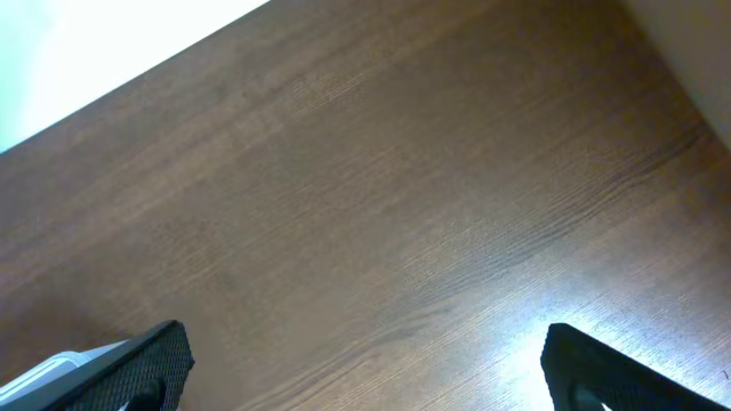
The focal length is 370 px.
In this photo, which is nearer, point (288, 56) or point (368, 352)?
point (368, 352)

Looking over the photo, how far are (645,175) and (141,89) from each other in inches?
23.63

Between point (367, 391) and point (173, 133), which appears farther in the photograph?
point (173, 133)

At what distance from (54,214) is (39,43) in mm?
187

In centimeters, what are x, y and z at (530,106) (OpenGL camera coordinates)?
(19.8, 11.5, -43.5)

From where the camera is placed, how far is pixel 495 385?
1.310ft

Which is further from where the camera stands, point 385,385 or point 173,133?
point 173,133

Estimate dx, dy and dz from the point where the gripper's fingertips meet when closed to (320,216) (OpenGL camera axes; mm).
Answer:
(-47, 21, -325)

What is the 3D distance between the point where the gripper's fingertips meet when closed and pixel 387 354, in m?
0.335

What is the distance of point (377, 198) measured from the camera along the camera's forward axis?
0.422 meters

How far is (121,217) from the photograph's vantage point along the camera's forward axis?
0.419 m

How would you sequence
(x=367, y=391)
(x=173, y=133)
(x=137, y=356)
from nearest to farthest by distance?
(x=137, y=356)
(x=367, y=391)
(x=173, y=133)

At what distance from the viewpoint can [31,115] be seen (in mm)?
405

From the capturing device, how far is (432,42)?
1.456ft

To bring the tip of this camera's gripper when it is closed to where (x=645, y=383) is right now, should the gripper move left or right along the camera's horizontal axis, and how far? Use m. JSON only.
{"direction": "right", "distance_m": 0.049}

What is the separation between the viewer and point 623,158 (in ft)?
1.404

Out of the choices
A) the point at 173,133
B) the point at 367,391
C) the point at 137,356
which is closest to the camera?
the point at 137,356

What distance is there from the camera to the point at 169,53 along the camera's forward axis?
436mm

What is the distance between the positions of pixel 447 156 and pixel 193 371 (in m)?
0.369

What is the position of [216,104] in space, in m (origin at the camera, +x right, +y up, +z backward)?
(-0.171, 0.117, -0.434)

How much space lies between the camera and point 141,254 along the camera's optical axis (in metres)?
0.415

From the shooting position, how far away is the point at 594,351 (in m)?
0.075

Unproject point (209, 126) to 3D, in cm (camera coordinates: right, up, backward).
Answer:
(-17.8, 9.1, -43.1)

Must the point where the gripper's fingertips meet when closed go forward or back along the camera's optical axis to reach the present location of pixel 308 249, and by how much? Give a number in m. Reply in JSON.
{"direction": "forward", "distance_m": 0.321}

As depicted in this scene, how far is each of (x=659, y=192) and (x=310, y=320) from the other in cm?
42.5

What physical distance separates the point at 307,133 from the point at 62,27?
0.244m

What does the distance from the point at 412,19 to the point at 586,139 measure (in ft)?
0.820
